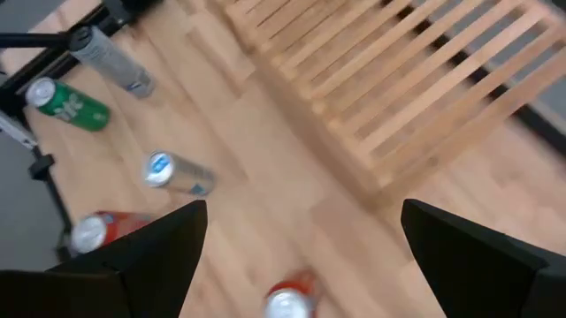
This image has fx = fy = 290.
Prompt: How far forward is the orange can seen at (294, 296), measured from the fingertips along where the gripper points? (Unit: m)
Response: approx. 0.156 m

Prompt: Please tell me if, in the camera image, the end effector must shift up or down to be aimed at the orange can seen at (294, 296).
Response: down

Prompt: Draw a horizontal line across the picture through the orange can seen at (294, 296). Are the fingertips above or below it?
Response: above

